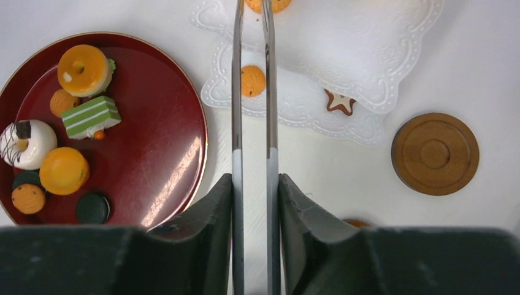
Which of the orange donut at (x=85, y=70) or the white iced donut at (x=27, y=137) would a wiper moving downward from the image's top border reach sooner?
the orange donut
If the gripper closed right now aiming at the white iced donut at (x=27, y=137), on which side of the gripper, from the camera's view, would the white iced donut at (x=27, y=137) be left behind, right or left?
left
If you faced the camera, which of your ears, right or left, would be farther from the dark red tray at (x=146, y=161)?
left
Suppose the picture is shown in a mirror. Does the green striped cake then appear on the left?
no
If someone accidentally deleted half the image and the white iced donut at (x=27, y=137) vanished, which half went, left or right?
left
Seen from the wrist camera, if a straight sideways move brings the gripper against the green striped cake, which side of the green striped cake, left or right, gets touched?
right
